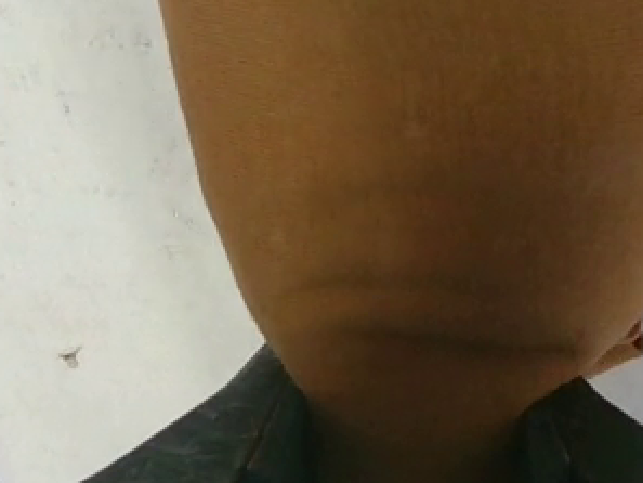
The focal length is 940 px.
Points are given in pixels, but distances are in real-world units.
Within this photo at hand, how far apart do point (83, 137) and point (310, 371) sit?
77mm

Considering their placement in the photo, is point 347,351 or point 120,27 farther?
point 120,27

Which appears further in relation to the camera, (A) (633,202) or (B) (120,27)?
(B) (120,27)

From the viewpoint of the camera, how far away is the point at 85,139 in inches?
6.46

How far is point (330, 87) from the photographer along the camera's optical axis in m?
0.09

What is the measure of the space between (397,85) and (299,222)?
0.76 inches

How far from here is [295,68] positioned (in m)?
0.09

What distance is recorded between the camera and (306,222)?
0.10 meters

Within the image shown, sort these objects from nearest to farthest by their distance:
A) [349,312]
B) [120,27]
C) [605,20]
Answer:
[605,20] < [349,312] < [120,27]

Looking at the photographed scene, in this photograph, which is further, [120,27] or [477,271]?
[120,27]

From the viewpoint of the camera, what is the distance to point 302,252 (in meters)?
0.10

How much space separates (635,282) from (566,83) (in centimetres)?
2.9

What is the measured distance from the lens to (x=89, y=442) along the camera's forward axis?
0.21 metres

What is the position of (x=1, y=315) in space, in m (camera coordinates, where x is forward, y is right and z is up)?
(0.196, -0.063, -0.015)

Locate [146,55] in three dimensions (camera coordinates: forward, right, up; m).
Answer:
(0.151, -0.027, 0.029)

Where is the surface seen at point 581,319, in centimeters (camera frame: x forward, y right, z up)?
(9.8, 2.8, -0.8)

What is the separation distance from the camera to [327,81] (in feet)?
0.28

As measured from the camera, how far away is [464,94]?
3.23 inches

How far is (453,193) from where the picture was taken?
8.8cm

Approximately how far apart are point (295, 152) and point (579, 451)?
0.04 meters

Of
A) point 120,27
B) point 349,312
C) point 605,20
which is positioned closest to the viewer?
point 605,20

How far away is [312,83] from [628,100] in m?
0.03

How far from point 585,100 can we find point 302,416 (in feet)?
0.16
